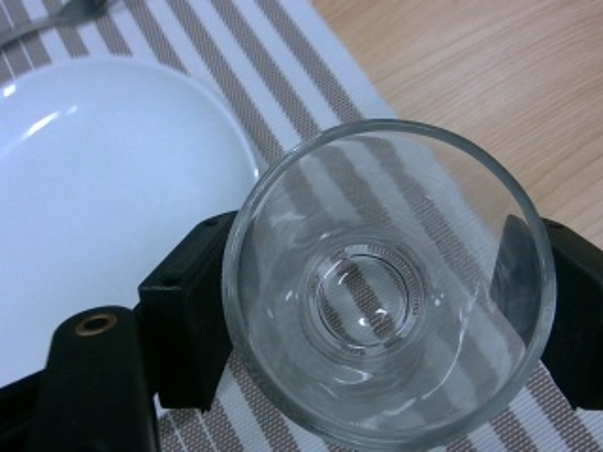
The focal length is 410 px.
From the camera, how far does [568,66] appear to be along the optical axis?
0.662 feet

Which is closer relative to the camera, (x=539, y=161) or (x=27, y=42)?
(x=539, y=161)

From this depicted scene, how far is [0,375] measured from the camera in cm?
21.7

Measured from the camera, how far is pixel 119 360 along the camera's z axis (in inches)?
2.49

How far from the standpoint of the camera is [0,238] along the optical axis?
0.238 metres

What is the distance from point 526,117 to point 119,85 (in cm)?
22.3

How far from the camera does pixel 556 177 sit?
19.1 cm

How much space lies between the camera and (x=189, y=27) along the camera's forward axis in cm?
25.5

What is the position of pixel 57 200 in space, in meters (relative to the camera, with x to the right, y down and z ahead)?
(-0.134, -0.014, 0.238)

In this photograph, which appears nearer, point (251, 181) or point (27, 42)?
point (251, 181)

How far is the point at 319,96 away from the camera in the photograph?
225mm

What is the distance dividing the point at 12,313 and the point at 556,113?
0.986 feet

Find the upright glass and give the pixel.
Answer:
(368, 298)

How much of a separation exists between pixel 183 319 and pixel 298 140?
16.2cm

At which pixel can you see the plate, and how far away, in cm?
(61, 206), 23.7 cm

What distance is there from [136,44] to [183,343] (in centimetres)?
24.0

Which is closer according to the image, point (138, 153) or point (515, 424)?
point (515, 424)

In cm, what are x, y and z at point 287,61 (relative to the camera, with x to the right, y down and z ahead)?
(-0.7, -9.4, 23.5)

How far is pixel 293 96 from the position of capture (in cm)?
22.9
